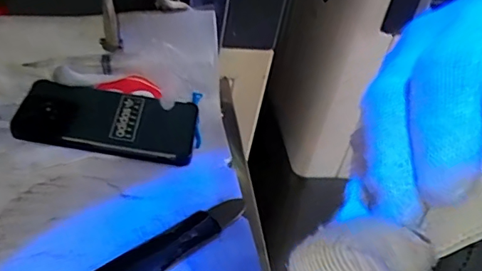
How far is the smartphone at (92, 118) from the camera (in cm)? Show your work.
Edges: (18, 108), (197, 137)
Physical size across the view: about 17.1 cm
Apparent size = sqrt((197 - 18)^2 + (137 - 108)^2) = 181 px
Focal length: about 490 px
Depth = focal length * physical size / apparent size = 490 * 17.1 / 181 = 46.3 cm
